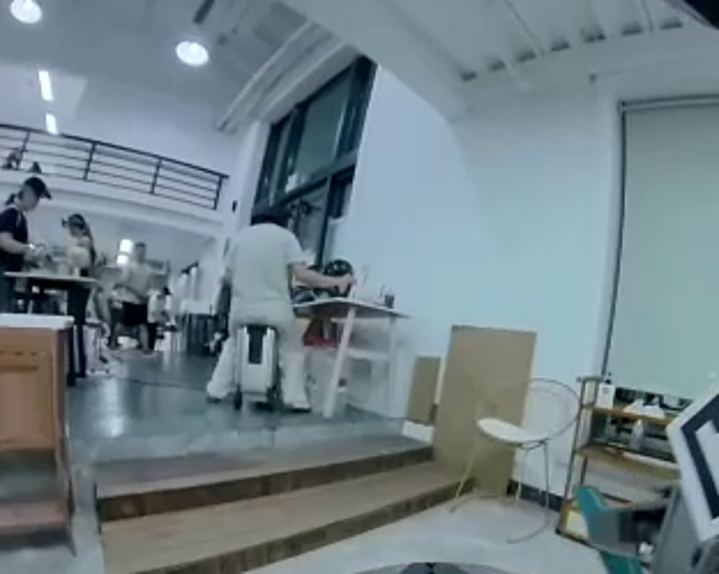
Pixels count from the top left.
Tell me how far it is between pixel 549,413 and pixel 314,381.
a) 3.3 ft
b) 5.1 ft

b) 5.1 ft

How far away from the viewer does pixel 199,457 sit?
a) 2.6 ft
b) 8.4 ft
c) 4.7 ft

c) 4.7 ft

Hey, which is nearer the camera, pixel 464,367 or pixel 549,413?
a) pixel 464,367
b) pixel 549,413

b) pixel 549,413

